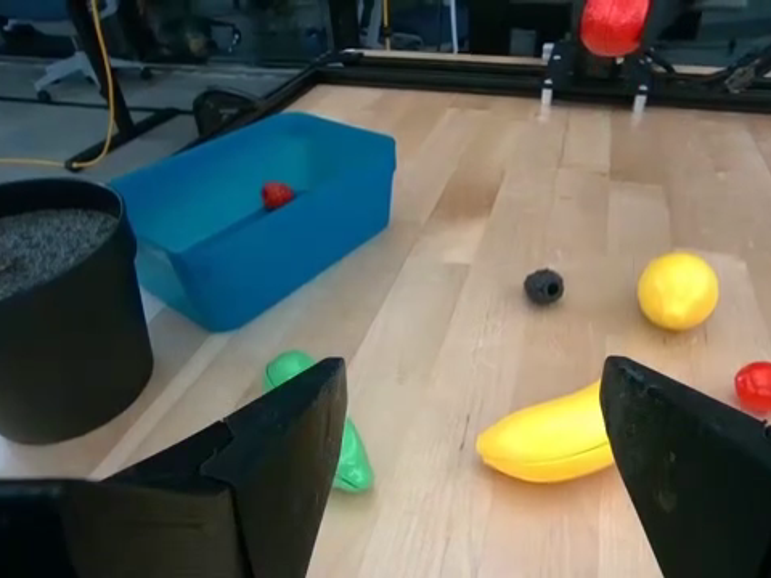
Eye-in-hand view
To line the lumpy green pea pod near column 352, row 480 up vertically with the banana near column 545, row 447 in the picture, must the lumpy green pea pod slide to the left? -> no
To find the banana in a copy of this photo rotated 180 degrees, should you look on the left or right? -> left
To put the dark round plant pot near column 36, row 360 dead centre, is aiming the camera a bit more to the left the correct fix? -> yes
